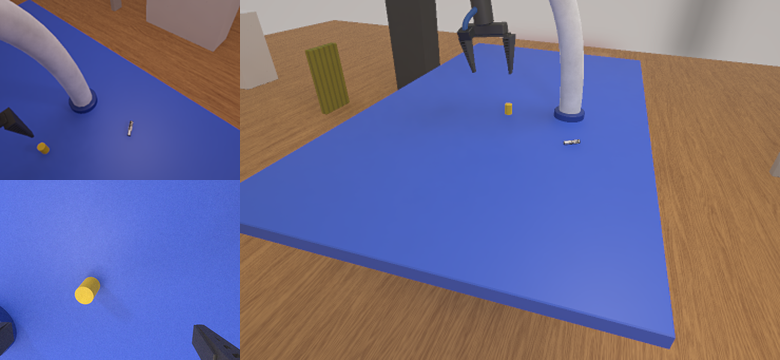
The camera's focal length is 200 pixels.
### Tell me how far into the scene the point at [147, 258] sits, measured from the camera.
[a] 14.7 centimetres
[b] 22.4 centimetres
b

### depth of the cap at [87, 290]
[a] 21.6 centimetres
[b] 9.9 centimetres
a

### Quick one: depth of the point at [144, 241]?
[a] 5.0 centimetres
[b] 21.8 centimetres
[c] 10.4 centimetres
b

### Between the point at [42, 298] and the point at [187, 243], which is nearer the lens?
[a] the point at [42, 298]
[b] the point at [187, 243]
b

### State how much farther from the camera the point at [20, 355] is than the point at [146, 289].
[a] 3.4 centimetres
[b] 7.1 centimetres
b

### The point at [207, 322]: less than 10 centimetres from camera?
[a] Yes
[b] No
b

### Measure the point at [42, 298] to the cap at [87, 290], straight line.
[a] 8.5 centimetres
[b] 4.7 centimetres
a

### What distance is there between the point at [146, 289] and the point at [207, 322]?
[a] 2.8 centimetres
[b] 4.9 centimetres
[c] 1.6 centimetres
[d] 8.5 centimetres
d

